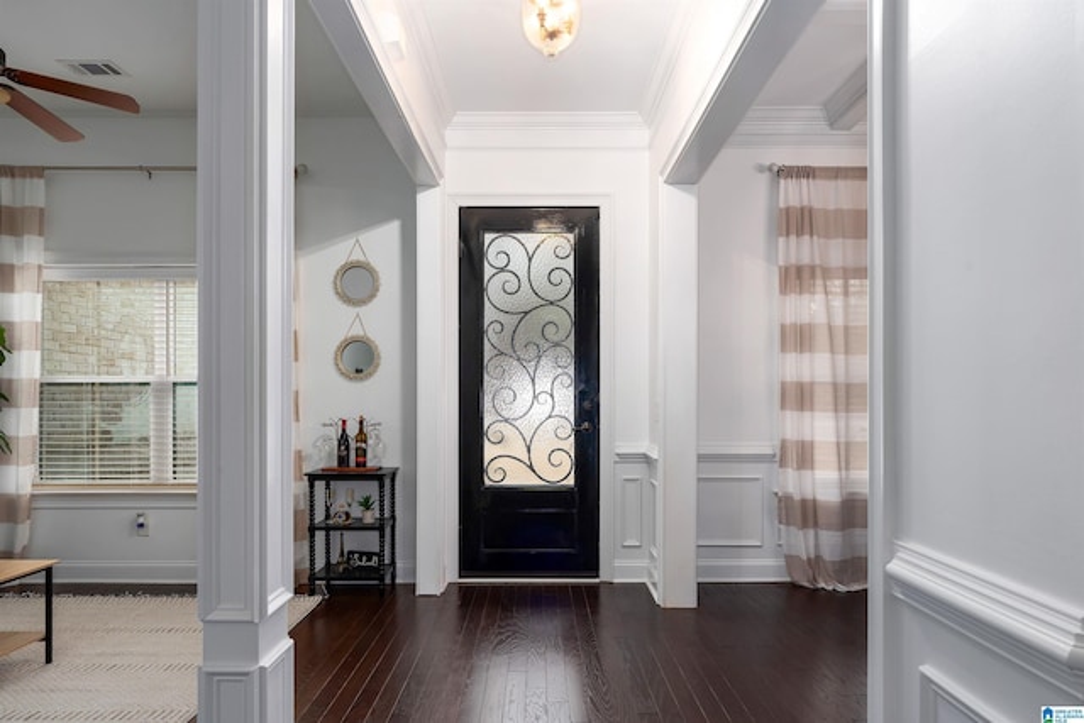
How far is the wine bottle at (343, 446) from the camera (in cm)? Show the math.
Endpoints: (344, 418), (343, 468)
Real size: about 30.2 cm
Size in pixels = sqrt((344 - 343)^2 + (468 - 418)^2) = 50 px
Focal length: about 790 px
Distance from the camera = focal length * real size / size in pixels = 790 * 30.2 / 50 = 477.2 cm
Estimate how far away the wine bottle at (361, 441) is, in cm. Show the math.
Endpoints: (361, 415), (361, 467)
Real size: about 32.1 cm
Size in pixels = 467 - 415 = 52 px
Distance from the camera = focal length * real size / size in pixels = 790 * 32.1 / 52 = 487.7 cm
